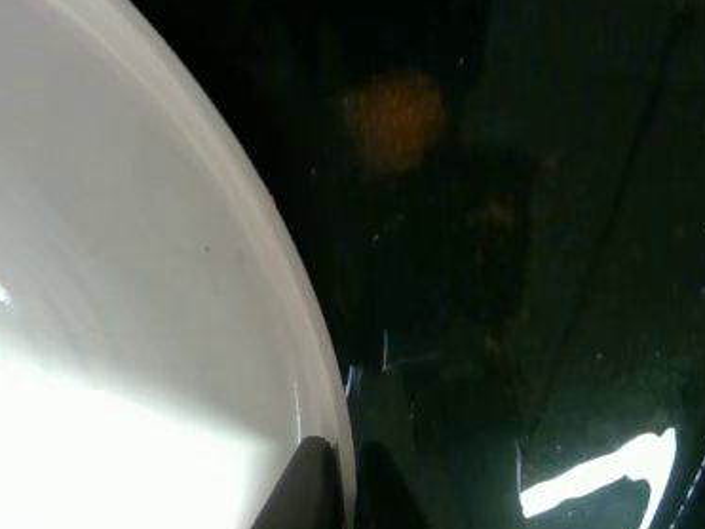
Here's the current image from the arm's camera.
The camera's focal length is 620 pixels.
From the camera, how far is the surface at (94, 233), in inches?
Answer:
around 4.3 in
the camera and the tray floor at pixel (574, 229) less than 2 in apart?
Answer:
no
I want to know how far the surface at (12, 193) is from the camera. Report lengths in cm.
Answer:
around 10.8 cm
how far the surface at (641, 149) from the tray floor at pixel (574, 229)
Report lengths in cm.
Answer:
around 1.6 cm
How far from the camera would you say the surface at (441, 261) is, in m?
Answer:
around 0.105 m
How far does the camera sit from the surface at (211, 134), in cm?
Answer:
around 10.1 cm
